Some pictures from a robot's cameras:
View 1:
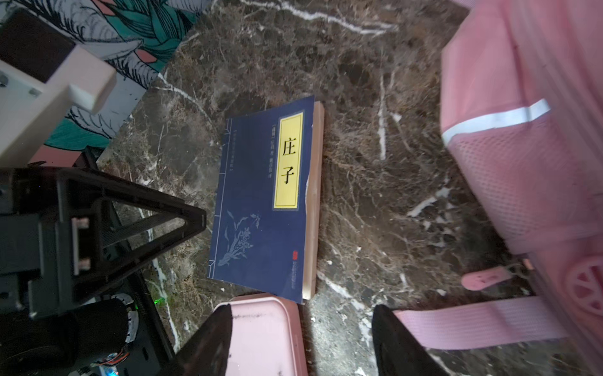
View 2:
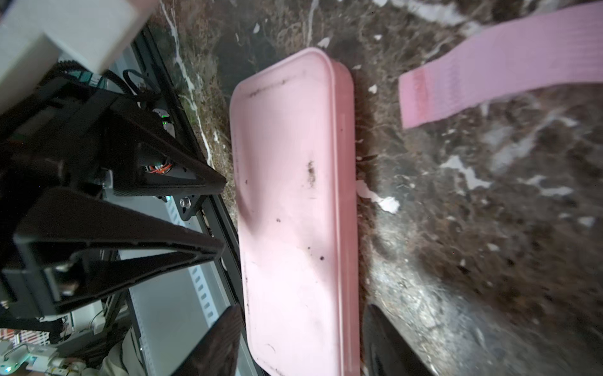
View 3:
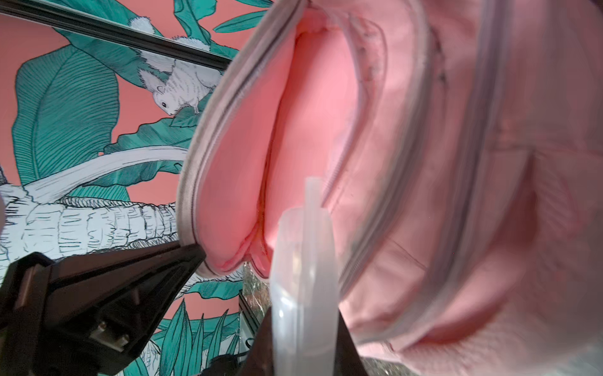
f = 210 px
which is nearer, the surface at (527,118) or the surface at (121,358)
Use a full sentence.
Of the surface at (527,118) and the surface at (121,358), the shallower in depth is the surface at (527,118).
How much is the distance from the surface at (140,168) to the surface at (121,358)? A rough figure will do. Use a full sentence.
The surface at (121,358) lies at a distance from the surface at (140,168) of about 61 cm.
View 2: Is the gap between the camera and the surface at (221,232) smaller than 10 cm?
No
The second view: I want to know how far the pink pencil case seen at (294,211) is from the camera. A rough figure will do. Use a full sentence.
The distance from the camera to the pink pencil case seen at (294,211) is 12 cm.
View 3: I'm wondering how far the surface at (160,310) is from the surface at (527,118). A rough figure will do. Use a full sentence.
The vector from the surface at (527,118) to the surface at (160,310) has a length of 23 cm.
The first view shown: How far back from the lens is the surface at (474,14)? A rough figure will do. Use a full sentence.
The camera sees the surface at (474,14) at a depth of 17 cm.
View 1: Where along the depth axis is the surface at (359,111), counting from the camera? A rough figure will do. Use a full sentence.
The camera is separated from the surface at (359,111) by 23 cm.
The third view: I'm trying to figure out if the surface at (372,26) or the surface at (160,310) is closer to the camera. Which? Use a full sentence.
For the surface at (372,26) versus the surface at (160,310), closer to the camera is the surface at (372,26).
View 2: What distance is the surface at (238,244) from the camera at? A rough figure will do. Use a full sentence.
Relative to the camera, the surface at (238,244) sits at a depth of 22 cm.
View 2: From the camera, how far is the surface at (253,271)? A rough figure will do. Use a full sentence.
Looking through the camera, the surface at (253,271) is about 15 cm away.
